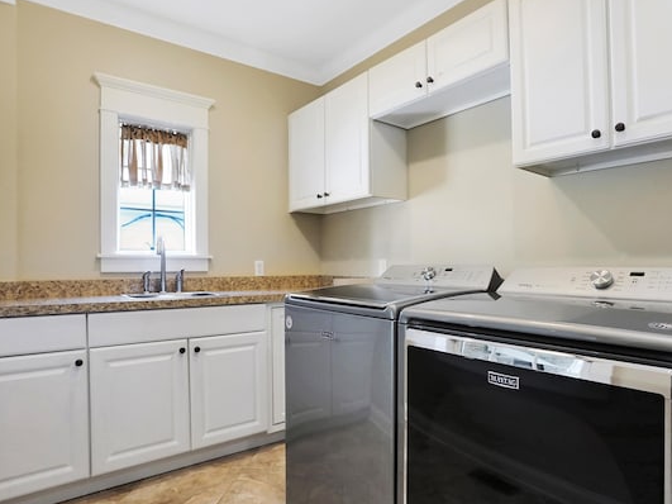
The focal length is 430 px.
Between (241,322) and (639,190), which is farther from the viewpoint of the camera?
(241,322)

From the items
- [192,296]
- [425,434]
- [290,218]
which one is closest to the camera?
[425,434]

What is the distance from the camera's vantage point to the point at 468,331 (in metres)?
1.18

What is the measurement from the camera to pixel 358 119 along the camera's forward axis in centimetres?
251

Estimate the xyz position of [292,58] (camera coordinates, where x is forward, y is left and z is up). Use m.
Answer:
(3.19, 0.31, 1.41)

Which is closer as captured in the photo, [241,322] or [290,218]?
[241,322]

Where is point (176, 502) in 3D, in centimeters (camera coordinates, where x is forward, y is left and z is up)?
(195, 72, -113)

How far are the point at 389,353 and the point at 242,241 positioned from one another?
6.14 ft

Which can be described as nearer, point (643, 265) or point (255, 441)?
point (643, 265)

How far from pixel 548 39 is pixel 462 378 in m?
1.27

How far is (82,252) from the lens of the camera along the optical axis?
8.11 ft

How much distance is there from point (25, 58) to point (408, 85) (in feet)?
6.58

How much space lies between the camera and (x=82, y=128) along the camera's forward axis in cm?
249

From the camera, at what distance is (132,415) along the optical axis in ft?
6.78

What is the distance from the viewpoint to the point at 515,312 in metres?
1.16

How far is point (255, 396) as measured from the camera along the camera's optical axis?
95.6 inches

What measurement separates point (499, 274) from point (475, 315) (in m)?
0.94

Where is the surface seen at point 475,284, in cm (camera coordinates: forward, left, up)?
(190, -62, -14)

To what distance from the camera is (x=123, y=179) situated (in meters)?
2.66

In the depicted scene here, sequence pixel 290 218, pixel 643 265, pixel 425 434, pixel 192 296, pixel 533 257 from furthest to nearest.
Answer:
pixel 290 218
pixel 192 296
pixel 533 257
pixel 643 265
pixel 425 434

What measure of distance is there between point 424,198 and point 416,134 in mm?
388

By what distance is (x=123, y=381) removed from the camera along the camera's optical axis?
2056mm

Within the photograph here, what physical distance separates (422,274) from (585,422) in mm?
1303
